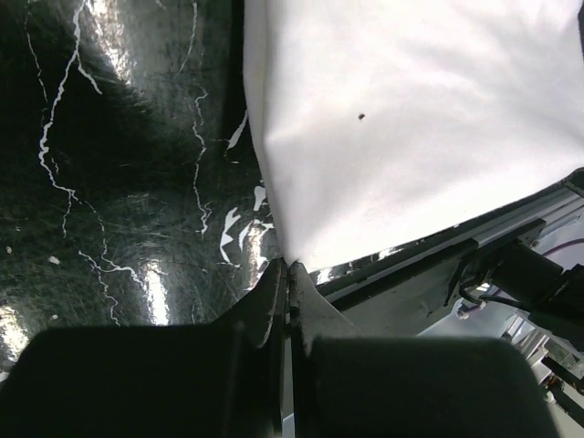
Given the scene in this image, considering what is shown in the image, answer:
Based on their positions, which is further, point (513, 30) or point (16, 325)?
point (513, 30)

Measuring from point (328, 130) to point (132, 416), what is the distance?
13.7 cm

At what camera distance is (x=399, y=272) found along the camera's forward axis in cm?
33.9

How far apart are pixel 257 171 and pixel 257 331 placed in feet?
0.364

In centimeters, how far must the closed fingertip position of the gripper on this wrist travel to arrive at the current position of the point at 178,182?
6.0

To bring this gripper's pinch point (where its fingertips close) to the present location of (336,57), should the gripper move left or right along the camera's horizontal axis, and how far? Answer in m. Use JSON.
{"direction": "right", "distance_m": 0.020}

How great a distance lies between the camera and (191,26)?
0.409 feet

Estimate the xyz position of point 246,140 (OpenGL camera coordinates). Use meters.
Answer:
(-0.021, 0.038, -0.162)

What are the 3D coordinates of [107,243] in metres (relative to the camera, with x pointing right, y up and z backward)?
(-0.078, -0.009, -0.149)

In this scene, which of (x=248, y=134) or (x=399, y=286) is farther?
(x=399, y=286)

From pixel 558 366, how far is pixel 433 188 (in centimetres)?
150.9

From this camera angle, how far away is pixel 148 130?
135 mm

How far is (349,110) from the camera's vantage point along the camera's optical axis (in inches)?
6.18

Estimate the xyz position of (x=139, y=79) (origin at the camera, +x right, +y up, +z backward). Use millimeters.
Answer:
(-54, 50, -124)

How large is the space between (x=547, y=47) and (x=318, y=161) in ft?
0.576

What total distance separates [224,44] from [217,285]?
12.3 centimetres

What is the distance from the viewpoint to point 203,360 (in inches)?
1.31

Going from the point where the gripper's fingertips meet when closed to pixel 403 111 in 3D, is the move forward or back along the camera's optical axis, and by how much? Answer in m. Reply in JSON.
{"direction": "forward", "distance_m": 0.027}

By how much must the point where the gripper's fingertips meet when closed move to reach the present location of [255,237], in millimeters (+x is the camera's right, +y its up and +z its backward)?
(-19, 11, -48)

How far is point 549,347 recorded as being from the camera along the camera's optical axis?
50.06 inches

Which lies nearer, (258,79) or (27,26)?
(27,26)

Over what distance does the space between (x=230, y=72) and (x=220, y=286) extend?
114mm

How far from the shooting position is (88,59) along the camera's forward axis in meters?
0.113

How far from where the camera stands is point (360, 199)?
0.162 m

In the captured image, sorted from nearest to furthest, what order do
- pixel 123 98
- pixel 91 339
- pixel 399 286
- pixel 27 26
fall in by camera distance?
pixel 91 339, pixel 27 26, pixel 123 98, pixel 399 286

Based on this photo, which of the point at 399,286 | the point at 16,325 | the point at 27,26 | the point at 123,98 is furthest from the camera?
the point at 399,286

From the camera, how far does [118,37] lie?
0.114 meters
